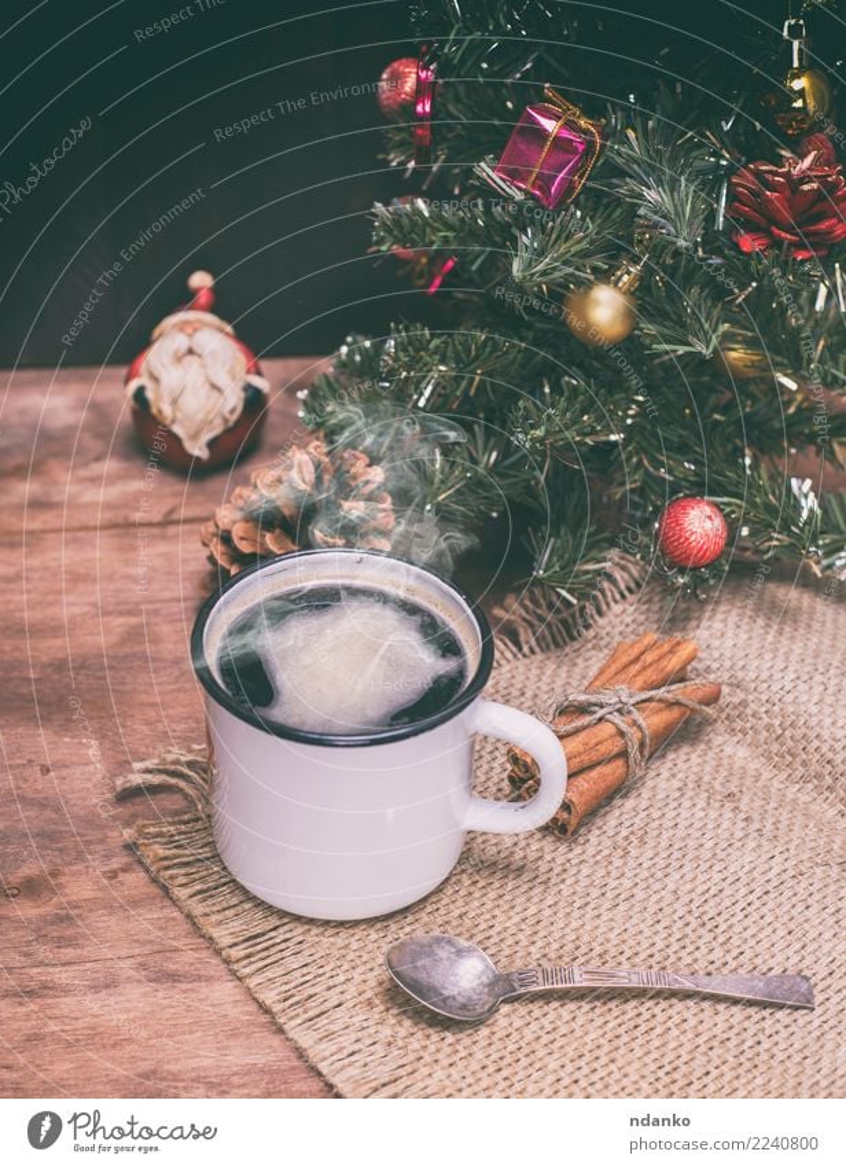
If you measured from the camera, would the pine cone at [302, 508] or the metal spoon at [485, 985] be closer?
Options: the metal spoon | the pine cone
the metal spoon
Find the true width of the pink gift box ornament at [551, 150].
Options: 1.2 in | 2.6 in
1.2 in
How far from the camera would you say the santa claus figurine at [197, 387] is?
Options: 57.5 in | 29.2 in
29.2 in
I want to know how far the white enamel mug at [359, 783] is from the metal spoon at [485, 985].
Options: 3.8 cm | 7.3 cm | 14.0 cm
7.3 cm
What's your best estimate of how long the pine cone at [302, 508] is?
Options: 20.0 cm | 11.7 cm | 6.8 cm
6.8 cm
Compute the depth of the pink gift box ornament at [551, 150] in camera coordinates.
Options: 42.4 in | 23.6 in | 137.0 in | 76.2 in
23.6 in
